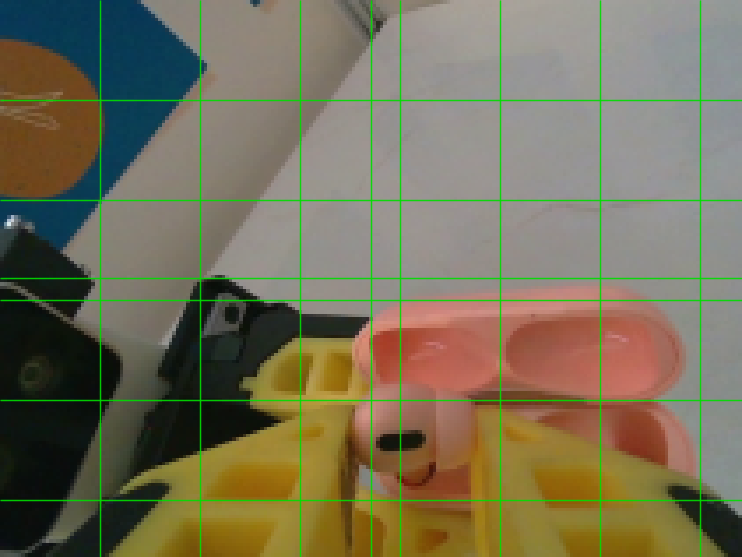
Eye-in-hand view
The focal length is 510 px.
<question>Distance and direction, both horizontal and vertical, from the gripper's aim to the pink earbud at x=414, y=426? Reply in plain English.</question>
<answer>In the plane perpendicular to the gripper's axis, the tool must move to align with the pink earbud at x=414, y=426 by 0.0 centimeters to the left and 1.2 centimeters up.</answer>
